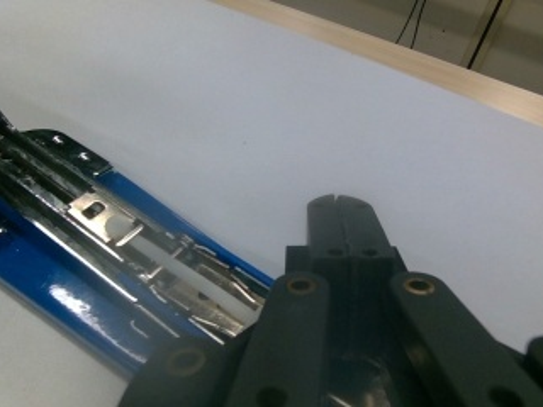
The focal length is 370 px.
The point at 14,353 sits 121 mm from the camera.
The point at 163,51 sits 261 mm from the camera.
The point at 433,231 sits 163 mm from the camera.
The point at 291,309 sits 62 mm from the camera.
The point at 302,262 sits 80 mm from the camera.
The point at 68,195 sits 127 mm from the camera.
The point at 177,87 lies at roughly 231 mm from the camera.
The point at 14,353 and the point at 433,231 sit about 163 mm from each other.
